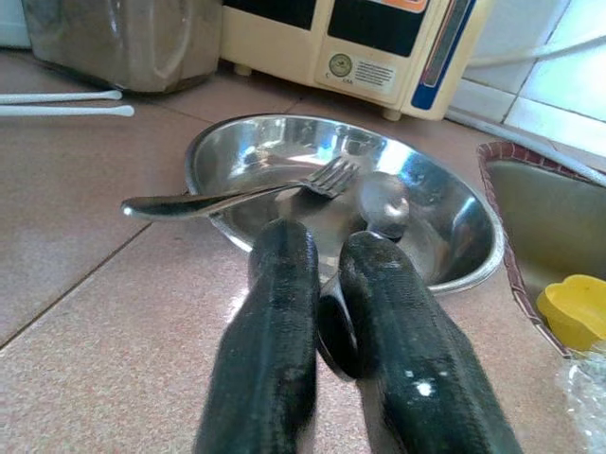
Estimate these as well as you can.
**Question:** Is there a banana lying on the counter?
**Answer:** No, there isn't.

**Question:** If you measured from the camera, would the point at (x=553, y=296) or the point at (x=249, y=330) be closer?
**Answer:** point at (x=249, y=330)

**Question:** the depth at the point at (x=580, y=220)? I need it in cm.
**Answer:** 42.1

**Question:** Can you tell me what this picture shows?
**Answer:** Two black gripper fingers reach toward a spoon resting in a shiny metal bowl with a fork on a speckled counter, with a cream-colored appliance behind and a sink to the right.

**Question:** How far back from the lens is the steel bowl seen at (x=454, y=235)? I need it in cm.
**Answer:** 21.3

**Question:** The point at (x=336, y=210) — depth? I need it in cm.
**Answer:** 23.5

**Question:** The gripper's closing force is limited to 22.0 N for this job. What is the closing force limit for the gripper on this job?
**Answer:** The closing force limit is 22.0 N.

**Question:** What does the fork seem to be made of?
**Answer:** Shiny metal

